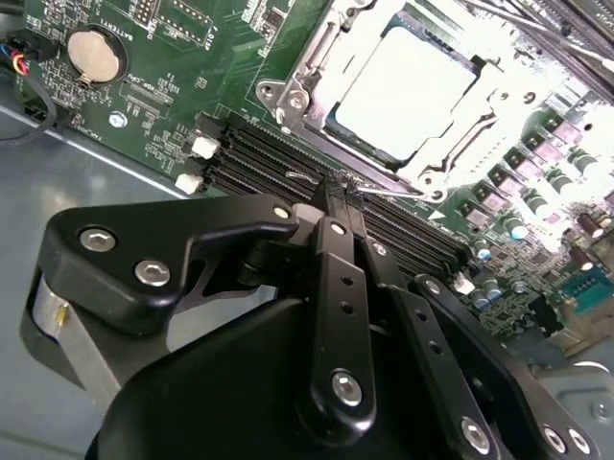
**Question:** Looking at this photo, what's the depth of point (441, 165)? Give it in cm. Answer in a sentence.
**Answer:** The camera sees point (441, 165) at a depth of 17.5 cm.

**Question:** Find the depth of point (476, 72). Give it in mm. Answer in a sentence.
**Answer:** The estimated depth of point (476, 72) from the camera is 147 mm.

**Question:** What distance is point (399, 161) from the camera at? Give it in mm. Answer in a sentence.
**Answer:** Looking through the camera, point (399, 161) is about 171 mm away.

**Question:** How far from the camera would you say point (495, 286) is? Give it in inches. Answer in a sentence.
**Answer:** The z-distance from the camera to point (495, 286) is 8.4 in.

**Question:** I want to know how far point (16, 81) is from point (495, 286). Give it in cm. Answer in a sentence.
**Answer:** The distance of point (16, 81) from point (495, 286) is about 25.6 cm.

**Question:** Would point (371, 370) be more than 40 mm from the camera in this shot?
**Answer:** Yep

